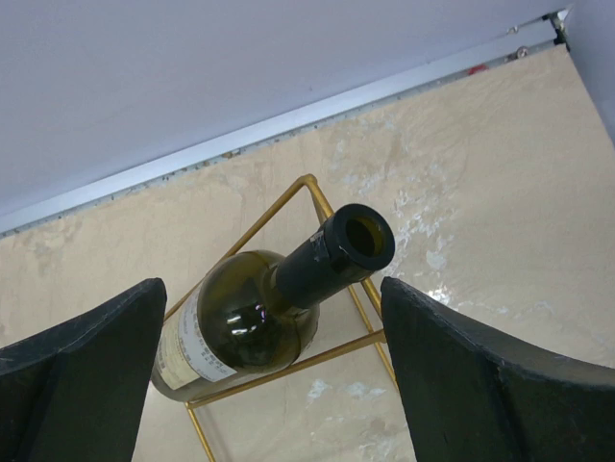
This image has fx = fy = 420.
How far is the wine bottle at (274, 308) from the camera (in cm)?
23.7
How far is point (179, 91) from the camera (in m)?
0.371
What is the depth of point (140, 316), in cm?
11.8
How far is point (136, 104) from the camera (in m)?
0.371
